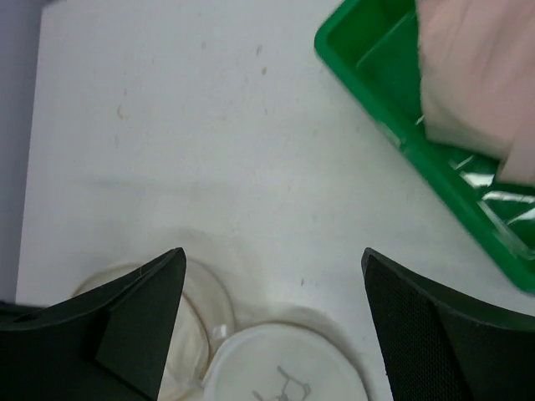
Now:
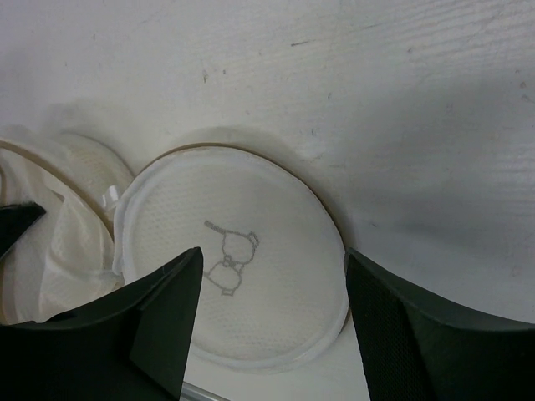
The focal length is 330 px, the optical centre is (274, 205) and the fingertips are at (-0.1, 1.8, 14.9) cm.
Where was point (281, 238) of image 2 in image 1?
[328, 394]
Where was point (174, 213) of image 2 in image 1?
[256, 357]
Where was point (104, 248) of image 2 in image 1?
[198, 362]
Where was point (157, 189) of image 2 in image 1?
[250, 340]
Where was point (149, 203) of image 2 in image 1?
[242, 347]
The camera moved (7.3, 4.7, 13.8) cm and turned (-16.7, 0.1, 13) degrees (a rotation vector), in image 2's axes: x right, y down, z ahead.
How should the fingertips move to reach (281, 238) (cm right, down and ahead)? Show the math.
Same point in image 1: (328, 394)
Lens distortion: small
Corrected for the turn = (328, 394) rotated by (16.7, -0.1, -13) degrees = (348, 268)
Disparity in x = 348 − 281 = 67 px
Pixels from centre = 348 − 274 = 74 px
Depth = (focal length × move right − pixels from centre × move ahead) / disparity = (330 × 7.3 − 74 × 13.8) / 67 = (2409 − 1021.2) / 67 = 1387.8 / 67 = 20.7 cm
Right of the camera = (x − centre x) × depth / focal length = (281 − 274) × 20.7 / 330 = 0.4 cm
Down from the camera = (y − centre y) × depth / focal length = (238 − 205) × 20.7 / 330 = 2.1 cm
From the fingertips = (right, down, depth) − fingertips = (0.4, 2.1, 20.7) − (-0.1, 1.8, 14.9) = (0.5, 0.3, 5.8) cm
Would closing now pinch that exact spot? no
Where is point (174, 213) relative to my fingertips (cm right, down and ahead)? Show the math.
Same point in image 1: (256, 357)
Lens distortion: small
Corrected for the turn = (256, 357) rotated by (16.7, -0.1, -13) degrees = (278, 252)
Disparity in x = 278 − 174 = 104 px
Pixels from centre = 278 − 274 = 4 px
Depth = (focal length × move right − pixels from centre × move ahead) / disparity = (330 × 7.3 − 4 × 13.8) / 104 = (2409 − 55.2) / 104 = 2353.8 / 104 = 22.6 cm
Right of the camera = (x − centre x) × depth / focal length = (174 − 274) × 22.6 / 330 = -6.8 cm
Down from the camera = (y − centre y) × depth / focal length = (213 − 205) × 22.6 / 330 = 0.5 cm
From the fingertips = (right, down, depth) − fingertips = (-6.8, 0.5, 22.6) − (-0.1, 1.8, 14.9) = (-6.7, -1.3, 7.7) cm
Would closing now pinch that exact spot? no
